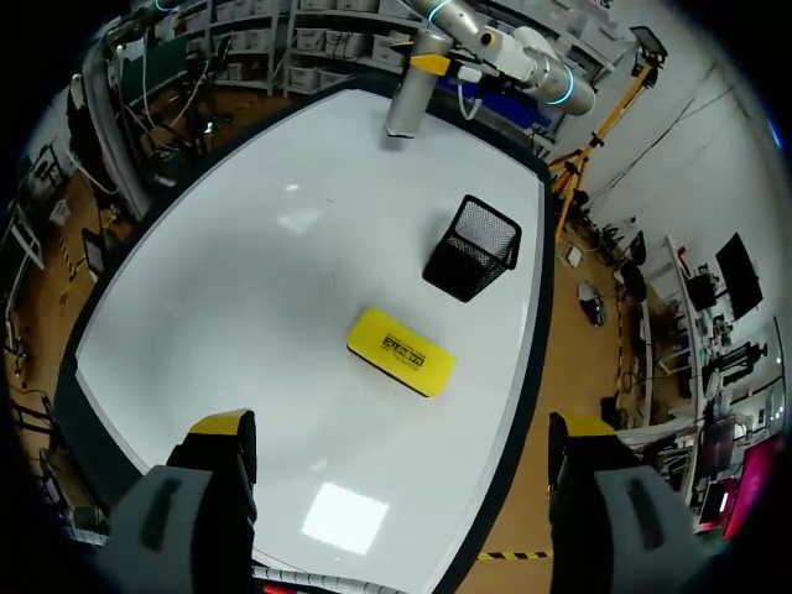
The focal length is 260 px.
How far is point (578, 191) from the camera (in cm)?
154.3
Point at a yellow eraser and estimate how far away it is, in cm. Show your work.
Pixel: (380, 339)
Edge pixels: (355, 324), (447, 381)
Size in the image = sqrt((447 - 355)^2 + (381 - 324)^2) = 108 px
True size ≈ 11.1 cm
Distance = focal length * true size / size in the image = 260 * 11.1 / 108 = 26.7 cm
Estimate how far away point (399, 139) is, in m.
0.458
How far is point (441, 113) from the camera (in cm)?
57.3
